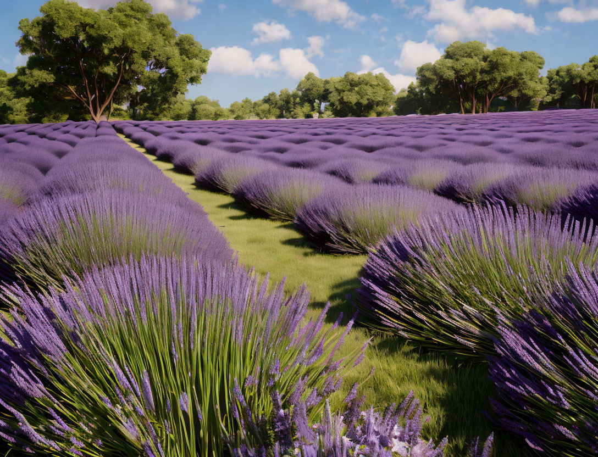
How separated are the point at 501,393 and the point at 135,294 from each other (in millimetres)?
1151

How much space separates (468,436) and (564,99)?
6064 cm

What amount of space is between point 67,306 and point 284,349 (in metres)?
0.66

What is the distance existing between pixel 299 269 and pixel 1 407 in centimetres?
184

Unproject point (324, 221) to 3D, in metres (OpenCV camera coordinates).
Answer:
(0.21, -0.06, 3.10)

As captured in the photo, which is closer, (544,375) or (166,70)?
(544,375)

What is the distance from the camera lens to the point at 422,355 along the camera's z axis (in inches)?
60.8

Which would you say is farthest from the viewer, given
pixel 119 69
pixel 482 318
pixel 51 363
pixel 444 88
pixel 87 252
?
pixel 444 88

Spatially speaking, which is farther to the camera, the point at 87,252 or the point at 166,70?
the point at 166,70

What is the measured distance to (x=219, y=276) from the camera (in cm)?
124

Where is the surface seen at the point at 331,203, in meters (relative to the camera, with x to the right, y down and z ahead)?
(0.28, -0.21, 3.19)

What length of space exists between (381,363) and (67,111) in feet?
135

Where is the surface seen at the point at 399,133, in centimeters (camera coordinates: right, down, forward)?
(319, -303, 1195)

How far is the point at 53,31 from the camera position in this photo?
26234 mm

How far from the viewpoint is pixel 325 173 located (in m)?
4.86

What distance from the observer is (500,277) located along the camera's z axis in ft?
4.91

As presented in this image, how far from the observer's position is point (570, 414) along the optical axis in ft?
3.08

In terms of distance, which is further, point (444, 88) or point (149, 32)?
point (444, 88)

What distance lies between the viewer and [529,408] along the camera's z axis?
3.28 ft

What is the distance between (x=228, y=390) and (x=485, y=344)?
40.9 inches

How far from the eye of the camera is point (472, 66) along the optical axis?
1501 inches

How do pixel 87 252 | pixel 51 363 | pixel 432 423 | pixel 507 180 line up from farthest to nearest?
1. pixel 507 180
2. pixel 87 252
3. pixel 432 423
4. pixel 51 363

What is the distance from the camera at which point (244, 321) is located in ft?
3.76
